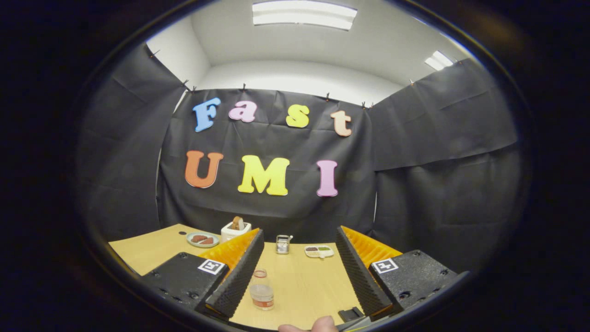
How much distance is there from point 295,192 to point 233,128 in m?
0.760

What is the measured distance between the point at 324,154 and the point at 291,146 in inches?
10.29

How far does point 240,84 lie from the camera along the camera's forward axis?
133.1cm

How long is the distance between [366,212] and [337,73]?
1.954 meters

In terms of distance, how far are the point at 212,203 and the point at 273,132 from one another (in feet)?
2.506

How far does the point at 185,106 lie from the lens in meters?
1.108

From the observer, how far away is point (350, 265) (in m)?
0.093

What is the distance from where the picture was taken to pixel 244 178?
101.2cm

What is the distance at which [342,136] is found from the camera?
1.173 metres

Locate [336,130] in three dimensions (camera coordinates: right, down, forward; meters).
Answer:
(0.305, -0.388, 1.179)

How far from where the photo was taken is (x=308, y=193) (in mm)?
1024

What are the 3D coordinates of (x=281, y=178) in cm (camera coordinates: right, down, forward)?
(-12.3, 5.4, 103.7)

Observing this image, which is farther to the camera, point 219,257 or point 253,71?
point 253,71

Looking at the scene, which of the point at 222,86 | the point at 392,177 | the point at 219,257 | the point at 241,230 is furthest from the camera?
the point at 222,86

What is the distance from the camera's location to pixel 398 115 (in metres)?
0.910

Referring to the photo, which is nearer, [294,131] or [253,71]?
[294,131]

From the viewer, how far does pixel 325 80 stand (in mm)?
1492

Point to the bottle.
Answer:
(262, 289)
